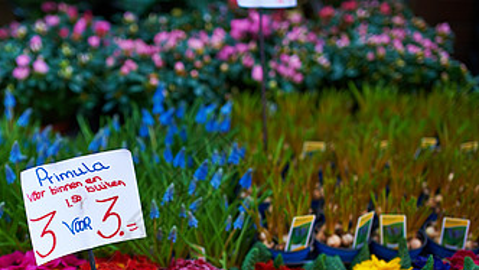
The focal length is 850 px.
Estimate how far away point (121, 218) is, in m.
1.10
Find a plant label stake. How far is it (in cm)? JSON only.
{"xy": [82, 207], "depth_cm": 108.1}
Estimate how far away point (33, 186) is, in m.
1.06
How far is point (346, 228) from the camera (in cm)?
148.2
